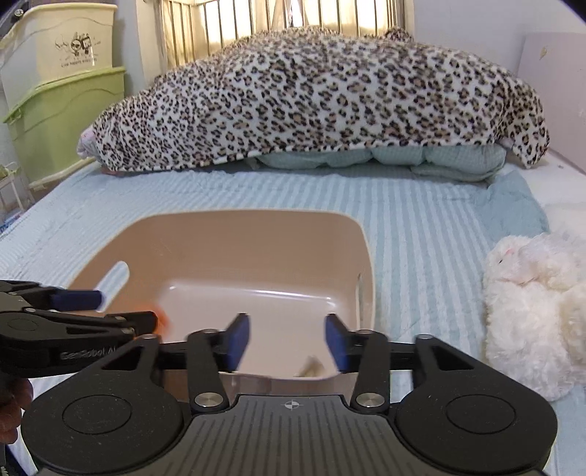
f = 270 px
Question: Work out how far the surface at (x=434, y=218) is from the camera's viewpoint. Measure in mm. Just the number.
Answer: 465

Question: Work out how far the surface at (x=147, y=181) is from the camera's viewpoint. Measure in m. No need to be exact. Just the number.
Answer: 0.72

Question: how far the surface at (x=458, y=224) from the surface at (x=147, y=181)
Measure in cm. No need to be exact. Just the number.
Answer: 82

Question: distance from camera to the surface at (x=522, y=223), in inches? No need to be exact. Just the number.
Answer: 16

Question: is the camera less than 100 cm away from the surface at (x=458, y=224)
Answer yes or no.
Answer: yes

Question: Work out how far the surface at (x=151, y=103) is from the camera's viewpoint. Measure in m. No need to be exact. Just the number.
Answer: 0.69

